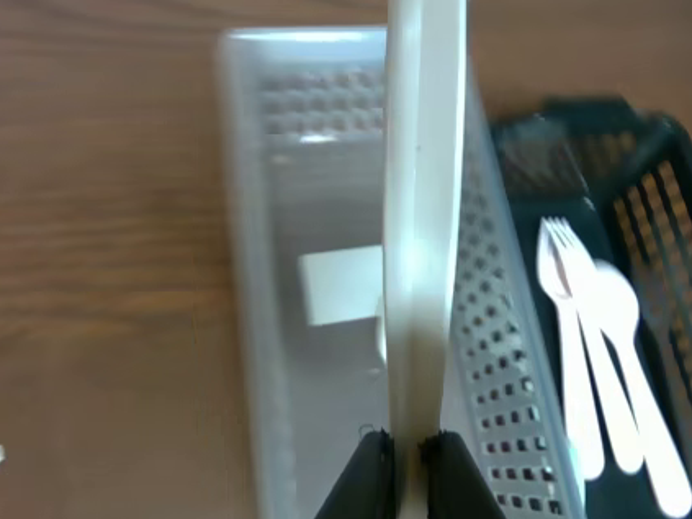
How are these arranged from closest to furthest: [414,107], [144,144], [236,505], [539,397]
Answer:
[414,107], [539,397], [236,505], [144,144]

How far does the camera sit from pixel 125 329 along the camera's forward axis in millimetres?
311

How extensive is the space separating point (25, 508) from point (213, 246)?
0.163m

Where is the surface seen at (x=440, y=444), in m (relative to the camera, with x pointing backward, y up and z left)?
(-0.082, -0.029, -0.015)

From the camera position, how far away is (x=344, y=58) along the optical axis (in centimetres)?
29.8

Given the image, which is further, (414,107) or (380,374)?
(380,374)

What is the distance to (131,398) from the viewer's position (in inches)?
11.74

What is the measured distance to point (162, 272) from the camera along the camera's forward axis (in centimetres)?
32.5

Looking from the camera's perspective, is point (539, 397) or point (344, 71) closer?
point (539, 397)

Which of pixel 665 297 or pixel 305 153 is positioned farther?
pixel 305 153

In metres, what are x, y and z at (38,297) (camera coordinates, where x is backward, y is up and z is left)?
(-0.314, -0.021, 0.170)

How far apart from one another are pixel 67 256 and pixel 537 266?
0.285 meters

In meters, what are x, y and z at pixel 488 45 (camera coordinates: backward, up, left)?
(-0.412, 0.169, -0.113)

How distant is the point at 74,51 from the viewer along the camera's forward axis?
37.3 cm

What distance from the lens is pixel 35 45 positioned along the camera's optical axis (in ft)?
1.223

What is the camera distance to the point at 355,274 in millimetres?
331

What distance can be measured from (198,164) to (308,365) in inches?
5.79

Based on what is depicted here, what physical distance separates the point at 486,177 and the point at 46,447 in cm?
26.4

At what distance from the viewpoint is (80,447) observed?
28.8cm

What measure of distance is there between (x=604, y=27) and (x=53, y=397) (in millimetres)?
481

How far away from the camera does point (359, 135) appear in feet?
1.188

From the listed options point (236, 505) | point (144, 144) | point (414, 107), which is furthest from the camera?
point (144, 144)

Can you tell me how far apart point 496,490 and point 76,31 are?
39.5 centimetres
